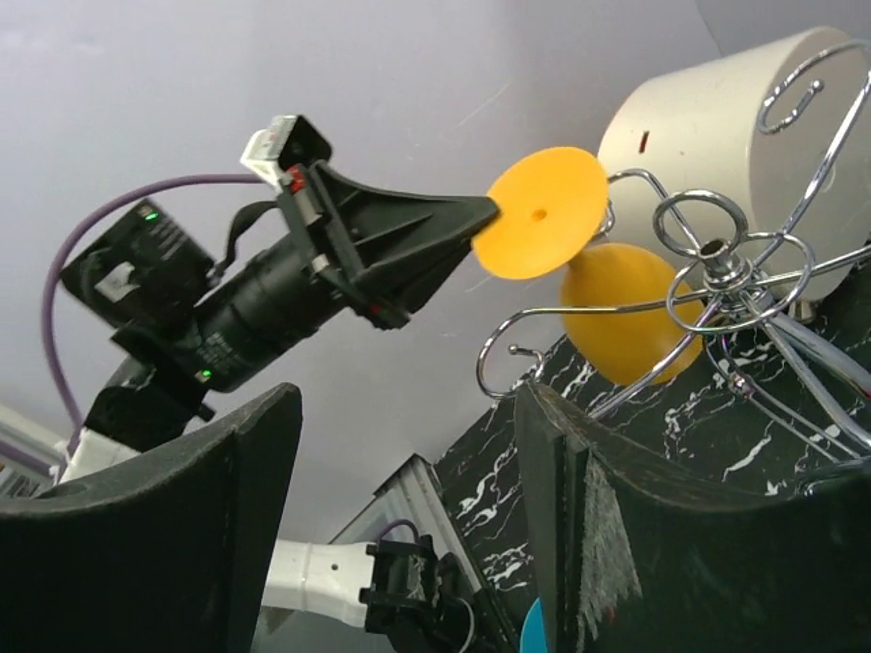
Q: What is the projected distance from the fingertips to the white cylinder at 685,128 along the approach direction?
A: ~36.0 centimeters
